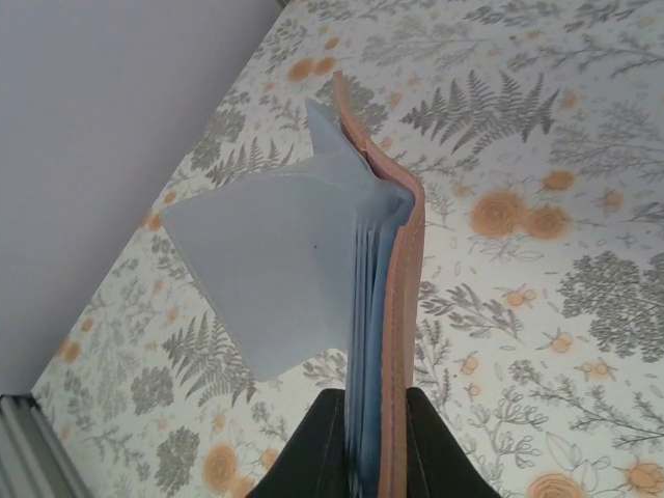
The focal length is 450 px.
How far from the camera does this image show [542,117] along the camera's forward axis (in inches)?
15.19

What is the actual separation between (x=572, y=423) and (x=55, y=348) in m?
0.689

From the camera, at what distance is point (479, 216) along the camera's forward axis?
1.246ft

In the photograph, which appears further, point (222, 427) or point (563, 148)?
point (222, 427)

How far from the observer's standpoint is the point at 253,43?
72.5 centimetres

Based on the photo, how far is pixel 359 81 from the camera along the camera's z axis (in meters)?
0.535

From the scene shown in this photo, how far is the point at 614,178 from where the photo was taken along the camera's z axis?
33.0 centimetres

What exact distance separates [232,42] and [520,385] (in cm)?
64.2

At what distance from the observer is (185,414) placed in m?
0.467

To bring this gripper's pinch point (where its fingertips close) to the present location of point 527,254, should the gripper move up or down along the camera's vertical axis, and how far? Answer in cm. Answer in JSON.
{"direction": "up", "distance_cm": 3.0}

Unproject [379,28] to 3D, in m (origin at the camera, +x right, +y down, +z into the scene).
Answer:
(0.060, -0.277, 0.557)

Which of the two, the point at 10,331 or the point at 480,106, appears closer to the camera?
the point at 480,106

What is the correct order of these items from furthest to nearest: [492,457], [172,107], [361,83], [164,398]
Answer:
[172,107]
[361,83]
[164,398]
[492,457]

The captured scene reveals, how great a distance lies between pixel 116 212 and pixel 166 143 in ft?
0.404

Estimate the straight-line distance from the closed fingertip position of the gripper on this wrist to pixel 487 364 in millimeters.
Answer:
262

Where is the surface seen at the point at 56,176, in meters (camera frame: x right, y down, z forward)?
(-0.355, -0.093, 0.603)

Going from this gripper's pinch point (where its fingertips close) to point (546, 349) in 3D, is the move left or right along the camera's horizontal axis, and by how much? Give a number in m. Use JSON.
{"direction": "right", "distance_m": 0.146}

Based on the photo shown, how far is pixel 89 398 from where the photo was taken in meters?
0.559

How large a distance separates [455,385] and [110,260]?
1.826 ft

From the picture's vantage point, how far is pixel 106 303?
0.621 meters

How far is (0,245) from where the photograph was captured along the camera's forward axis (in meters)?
0.588

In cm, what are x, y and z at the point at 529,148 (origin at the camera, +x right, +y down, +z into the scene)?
(17.5, -8.8, 38.0)

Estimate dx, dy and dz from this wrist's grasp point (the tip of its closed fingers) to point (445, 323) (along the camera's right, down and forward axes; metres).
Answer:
(0.084, 0.026, 0.263)

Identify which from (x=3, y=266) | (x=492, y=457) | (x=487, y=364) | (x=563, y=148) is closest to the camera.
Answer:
(x=492, y=457)

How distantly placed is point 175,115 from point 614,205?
59.5 centimetres

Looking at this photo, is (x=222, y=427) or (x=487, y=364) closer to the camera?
(x=487, y=364)

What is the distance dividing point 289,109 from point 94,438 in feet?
1.495
